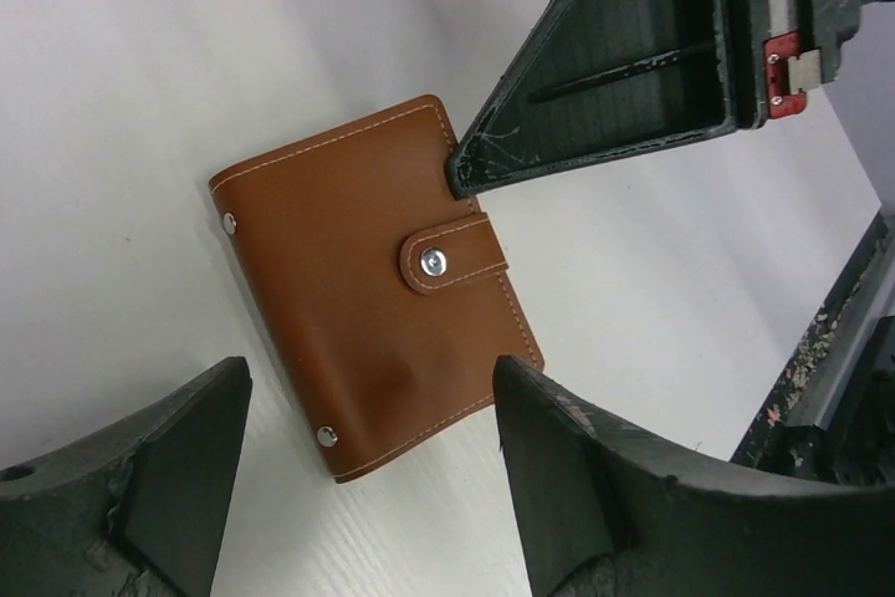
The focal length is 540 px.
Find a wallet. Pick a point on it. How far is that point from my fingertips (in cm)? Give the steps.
Where the fingertips would meet: pixel (370, 367), depth: about 14.9 cm
Wallet: pixel (371, 255), depth: about 17.4 cm
Ahead = object depth - fingertip depth = 17.4 - 14.9 = 2.5 cm
Right of the fingertips: about 0.0 cm
Down from the fingertips: about -3.3 cm
Total distance = sqrt(ahead^2 + right^2 + down^2) = sqrt(2.5^2 + 0.0^2 + (-3.3)^2) = 4.1 cm
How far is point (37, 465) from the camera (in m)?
0.077
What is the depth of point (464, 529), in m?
0.192
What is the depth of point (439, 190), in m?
0.184
